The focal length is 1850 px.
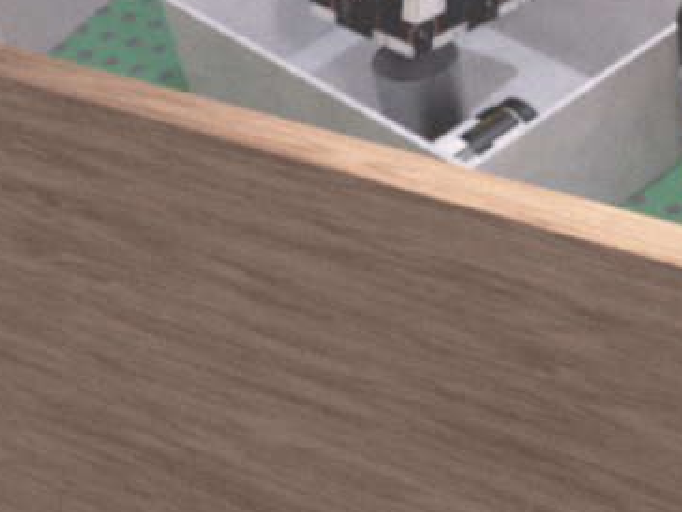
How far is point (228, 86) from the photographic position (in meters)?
1.534

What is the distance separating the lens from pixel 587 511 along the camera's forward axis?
78.8 centimetres

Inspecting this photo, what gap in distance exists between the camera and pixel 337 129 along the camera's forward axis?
1.417m

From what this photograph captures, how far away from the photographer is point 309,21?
1650 mm

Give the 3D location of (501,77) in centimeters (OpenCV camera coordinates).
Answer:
(13.7, -15.2, 157.0)

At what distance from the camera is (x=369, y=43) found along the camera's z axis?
1646 mm

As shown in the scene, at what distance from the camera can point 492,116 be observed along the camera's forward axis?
4.672 feet

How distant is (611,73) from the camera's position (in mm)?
1346

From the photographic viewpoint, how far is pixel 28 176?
2.880ft

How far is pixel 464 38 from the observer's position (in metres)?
1.625
